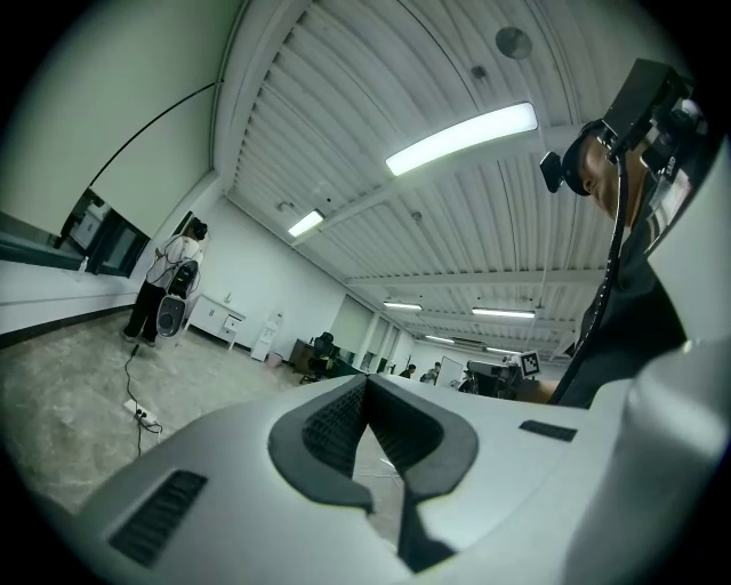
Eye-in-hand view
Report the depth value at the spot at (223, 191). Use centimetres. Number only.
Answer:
276.7
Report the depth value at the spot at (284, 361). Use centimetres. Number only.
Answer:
413.0
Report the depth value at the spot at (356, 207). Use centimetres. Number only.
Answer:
220.2
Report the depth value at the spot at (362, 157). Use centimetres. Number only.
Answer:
168.3
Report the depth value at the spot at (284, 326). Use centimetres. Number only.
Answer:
418.2
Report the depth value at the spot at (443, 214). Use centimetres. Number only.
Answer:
199.5
